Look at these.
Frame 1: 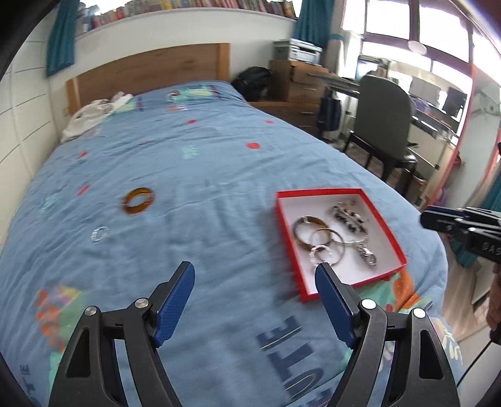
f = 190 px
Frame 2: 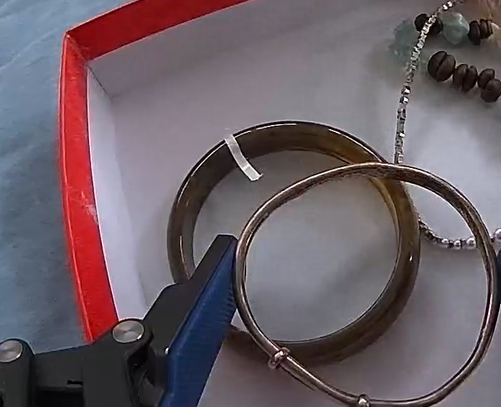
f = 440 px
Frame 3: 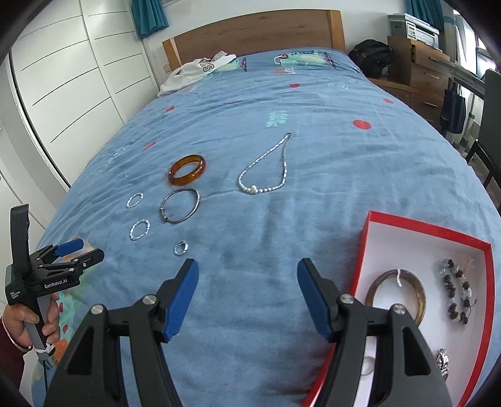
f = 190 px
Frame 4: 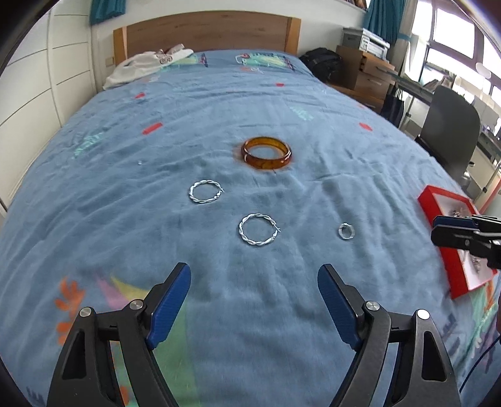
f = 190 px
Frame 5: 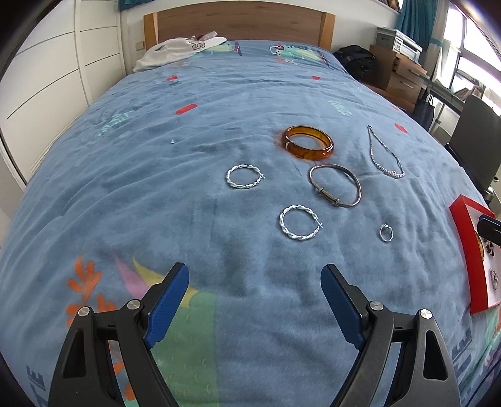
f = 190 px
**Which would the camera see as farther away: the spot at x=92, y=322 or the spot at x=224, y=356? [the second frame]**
spot at x=224, y=356

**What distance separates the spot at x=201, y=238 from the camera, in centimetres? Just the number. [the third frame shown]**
23.3

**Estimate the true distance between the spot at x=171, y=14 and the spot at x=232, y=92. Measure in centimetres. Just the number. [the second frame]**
3.6

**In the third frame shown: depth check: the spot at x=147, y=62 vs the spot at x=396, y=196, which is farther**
spot at x=147, y=62

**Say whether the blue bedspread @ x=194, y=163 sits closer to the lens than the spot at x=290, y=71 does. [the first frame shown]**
yes

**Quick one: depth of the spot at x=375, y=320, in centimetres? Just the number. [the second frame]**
11.2

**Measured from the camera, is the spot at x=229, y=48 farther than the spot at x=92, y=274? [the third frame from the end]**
yes

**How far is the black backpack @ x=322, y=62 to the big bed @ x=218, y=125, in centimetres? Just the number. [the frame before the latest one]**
151.2

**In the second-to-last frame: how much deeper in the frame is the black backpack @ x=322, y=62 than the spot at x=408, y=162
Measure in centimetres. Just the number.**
87.4

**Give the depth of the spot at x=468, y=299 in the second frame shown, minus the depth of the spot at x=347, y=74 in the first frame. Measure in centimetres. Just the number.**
-137.8

